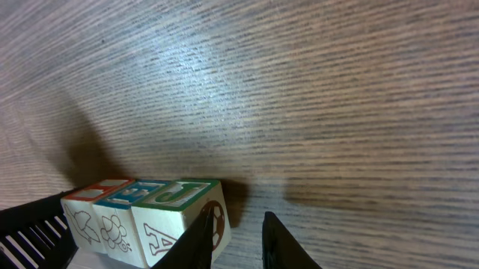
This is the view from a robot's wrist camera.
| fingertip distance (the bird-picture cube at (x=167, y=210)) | 2.8 cm |
